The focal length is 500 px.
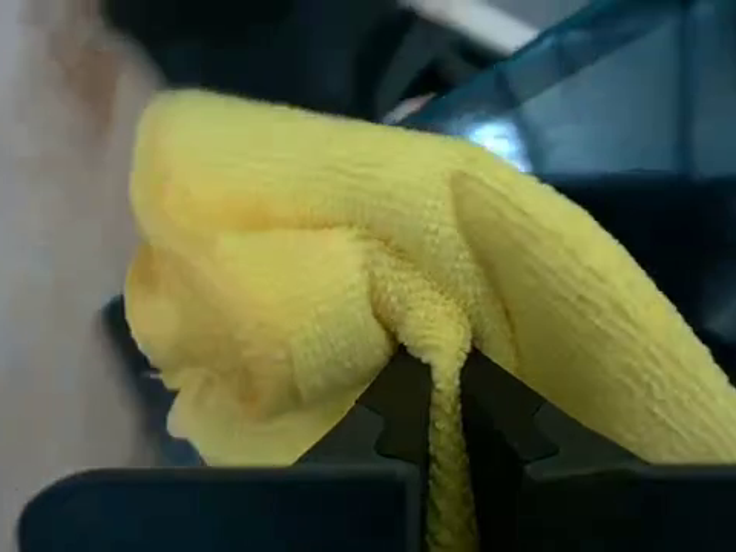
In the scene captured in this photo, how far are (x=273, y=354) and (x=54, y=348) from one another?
120 millimetres

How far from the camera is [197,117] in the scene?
11.1 cm

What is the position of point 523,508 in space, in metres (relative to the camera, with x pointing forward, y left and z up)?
(0.057, -0.018, -0.027)

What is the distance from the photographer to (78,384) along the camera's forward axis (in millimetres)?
176

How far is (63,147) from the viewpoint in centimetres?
21.8

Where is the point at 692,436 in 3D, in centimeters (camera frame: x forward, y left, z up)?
(8.1, -5.6, -2.7)

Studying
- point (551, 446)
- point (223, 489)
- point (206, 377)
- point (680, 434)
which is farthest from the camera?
point (206, 377)

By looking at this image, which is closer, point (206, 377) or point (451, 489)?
point (451, 489)

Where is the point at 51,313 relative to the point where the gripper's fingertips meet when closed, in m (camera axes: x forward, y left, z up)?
(0.075, 0.130, 0.006)

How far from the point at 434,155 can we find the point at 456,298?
1.12 inches

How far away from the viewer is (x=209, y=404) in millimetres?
108

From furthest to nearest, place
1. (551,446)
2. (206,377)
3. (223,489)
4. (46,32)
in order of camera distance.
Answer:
(46,32) > (206,377) > (551,446) > (223,489)

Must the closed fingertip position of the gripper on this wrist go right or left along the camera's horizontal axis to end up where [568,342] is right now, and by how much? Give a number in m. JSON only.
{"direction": "right", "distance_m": 0.021}

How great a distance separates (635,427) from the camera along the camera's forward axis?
0.280 ft

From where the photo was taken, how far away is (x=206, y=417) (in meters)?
0.11

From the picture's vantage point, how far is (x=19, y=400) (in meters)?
0.17

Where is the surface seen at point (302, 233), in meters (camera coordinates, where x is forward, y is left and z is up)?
(0.104, 0.013, 0.009)

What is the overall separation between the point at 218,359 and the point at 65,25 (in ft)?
0.77

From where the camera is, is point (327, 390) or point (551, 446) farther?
point (327, 390)

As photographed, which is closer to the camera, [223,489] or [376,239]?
[223,489]

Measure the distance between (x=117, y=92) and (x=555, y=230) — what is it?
0.769 feet

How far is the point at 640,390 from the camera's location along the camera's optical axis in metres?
0.09

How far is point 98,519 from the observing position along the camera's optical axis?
35 mm

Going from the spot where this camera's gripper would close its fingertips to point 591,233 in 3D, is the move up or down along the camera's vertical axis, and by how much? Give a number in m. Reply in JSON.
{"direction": "up", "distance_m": 0.027}

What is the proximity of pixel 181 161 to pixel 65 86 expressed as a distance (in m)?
0.17

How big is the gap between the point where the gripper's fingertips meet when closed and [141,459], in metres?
0.12
